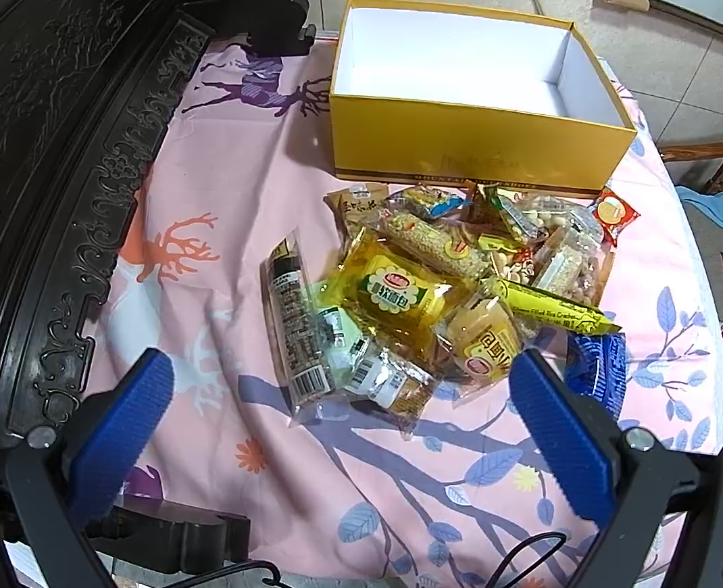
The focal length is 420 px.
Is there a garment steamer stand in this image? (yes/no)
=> no
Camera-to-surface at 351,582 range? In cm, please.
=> Approximately 28.3 centimetres.
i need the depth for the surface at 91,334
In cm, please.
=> 36.3 centimetres or so.
